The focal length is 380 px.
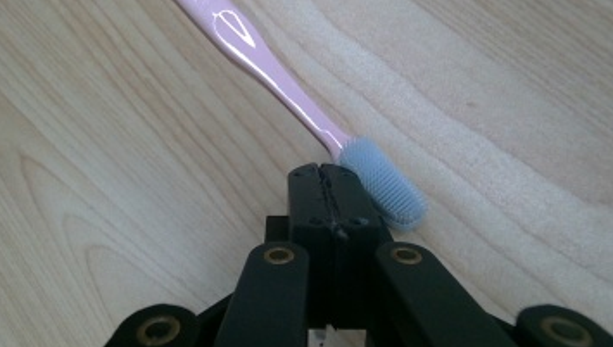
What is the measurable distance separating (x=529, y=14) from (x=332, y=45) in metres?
0.05

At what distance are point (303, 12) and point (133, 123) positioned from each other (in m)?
0.07

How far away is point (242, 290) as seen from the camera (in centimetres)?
6.1

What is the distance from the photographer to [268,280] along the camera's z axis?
0.209 feet

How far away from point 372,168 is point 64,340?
12.0 centimetres

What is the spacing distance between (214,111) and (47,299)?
3.56 inches

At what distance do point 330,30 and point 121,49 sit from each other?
0.08 meters

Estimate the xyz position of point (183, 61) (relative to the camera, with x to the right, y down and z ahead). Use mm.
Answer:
(-42, -38, 126)

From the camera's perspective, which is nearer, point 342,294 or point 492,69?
point 342,294

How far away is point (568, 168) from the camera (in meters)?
0.10

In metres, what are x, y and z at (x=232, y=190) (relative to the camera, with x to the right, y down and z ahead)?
(-0.024, 0.005, 0.118)

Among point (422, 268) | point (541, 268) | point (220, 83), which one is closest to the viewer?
point (422, 268)

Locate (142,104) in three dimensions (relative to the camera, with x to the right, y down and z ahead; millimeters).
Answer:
(-57, -24, 128)

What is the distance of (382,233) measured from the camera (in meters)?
0.08

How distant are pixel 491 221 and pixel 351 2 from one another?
0.249 feet

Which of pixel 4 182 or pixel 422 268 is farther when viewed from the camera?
pixel 4 182

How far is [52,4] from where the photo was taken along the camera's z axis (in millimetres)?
141

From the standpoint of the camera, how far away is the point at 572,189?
0.324ft

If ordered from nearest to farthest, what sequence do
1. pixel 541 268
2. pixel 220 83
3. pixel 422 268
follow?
pixel 422 268
pixel 541 268
pixel 220 83

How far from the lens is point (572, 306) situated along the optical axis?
0.10 m

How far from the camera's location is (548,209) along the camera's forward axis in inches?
3.91

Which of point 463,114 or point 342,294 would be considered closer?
point 342,294

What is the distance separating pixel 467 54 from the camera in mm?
108
